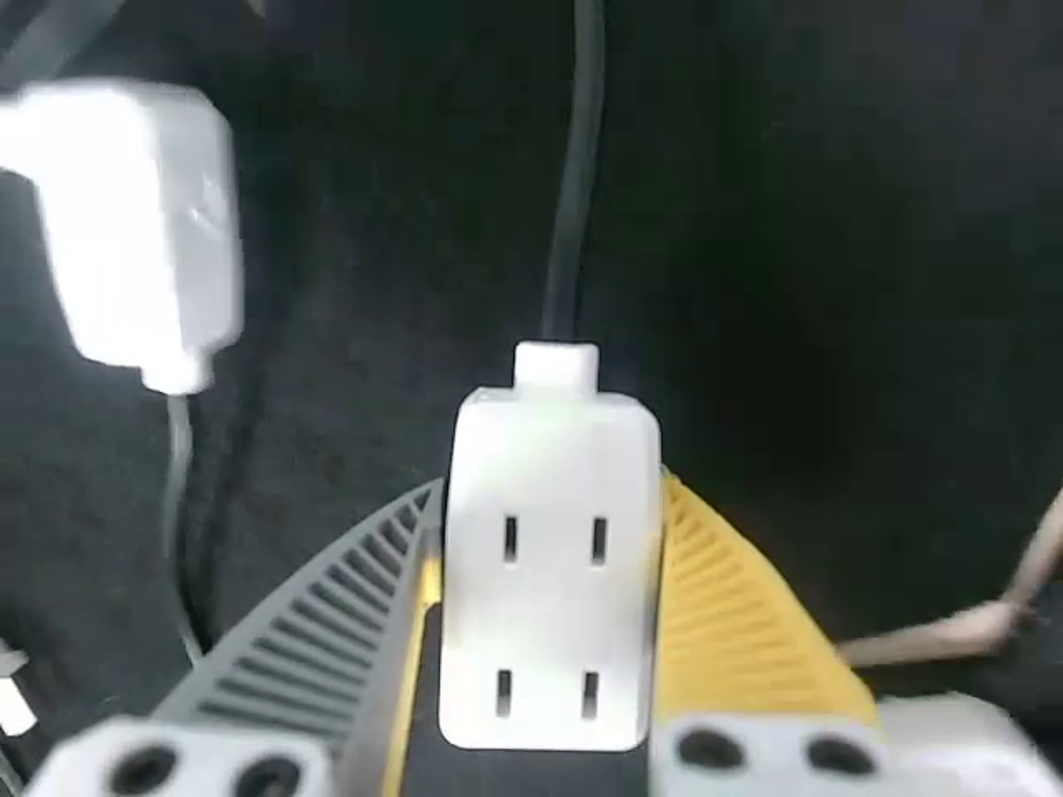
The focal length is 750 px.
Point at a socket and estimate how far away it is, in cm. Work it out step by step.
Pixel: (548, 648)
Opposite edges: (546, 749), (558, 342)
Span in pixels = sqrt((558 - 546)**2 + (749 - 342)**2) = 407 px
Real span ~ 6.3 cm
Depth = focal length * real span / span in pixels = 750 * 6.3 / 407 = 11.6 cm
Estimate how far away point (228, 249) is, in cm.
14.9
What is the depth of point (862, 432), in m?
0.15
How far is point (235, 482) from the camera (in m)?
0.17
